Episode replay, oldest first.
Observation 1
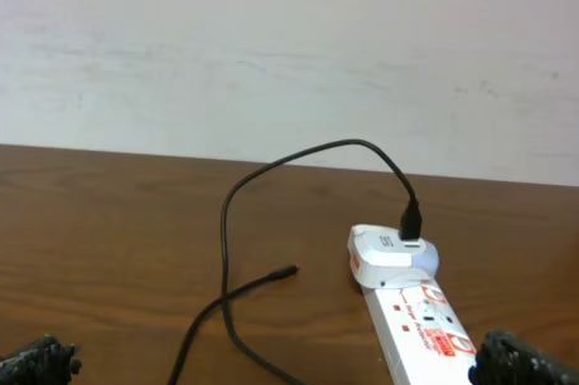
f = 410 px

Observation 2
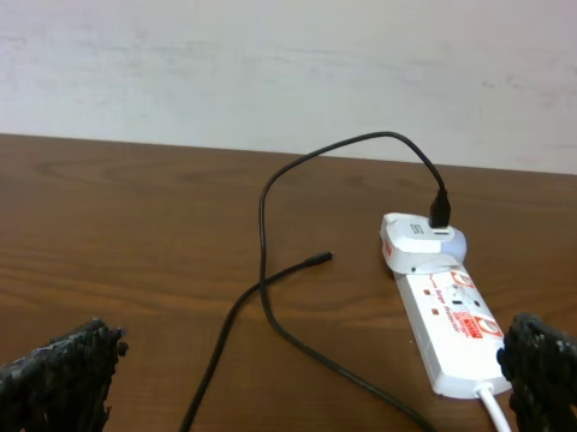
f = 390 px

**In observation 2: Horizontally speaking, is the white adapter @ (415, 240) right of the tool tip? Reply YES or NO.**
YES

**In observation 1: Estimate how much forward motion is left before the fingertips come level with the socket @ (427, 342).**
~0.161m

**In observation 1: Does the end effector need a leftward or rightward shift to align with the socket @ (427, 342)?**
Right

